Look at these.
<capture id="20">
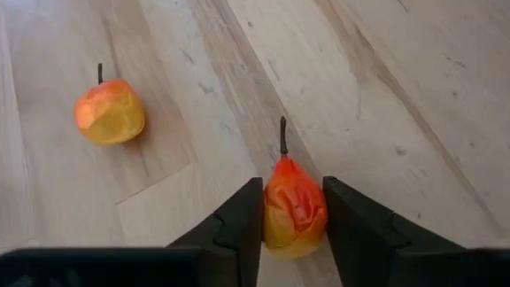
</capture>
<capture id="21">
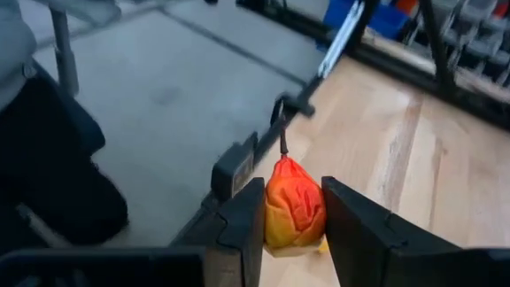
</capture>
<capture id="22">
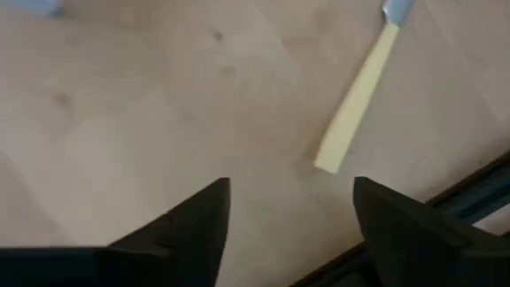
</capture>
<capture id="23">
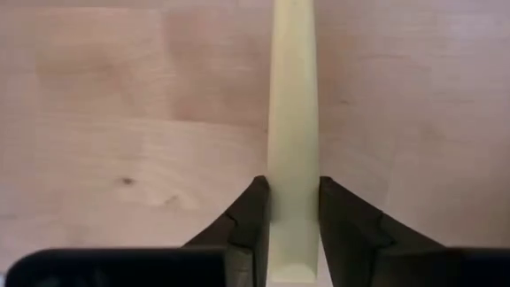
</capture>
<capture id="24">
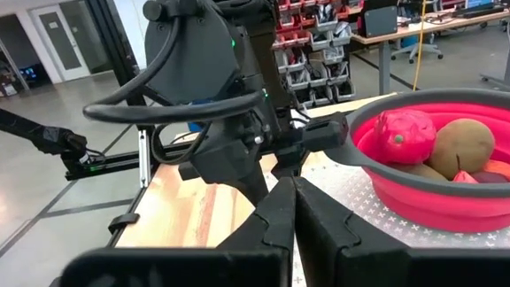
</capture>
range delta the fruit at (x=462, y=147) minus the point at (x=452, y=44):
-387 cm
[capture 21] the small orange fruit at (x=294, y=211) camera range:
9 cm
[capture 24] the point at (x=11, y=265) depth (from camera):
184 cm
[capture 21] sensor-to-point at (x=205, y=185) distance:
126 cm
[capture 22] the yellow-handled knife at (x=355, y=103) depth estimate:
21 cm
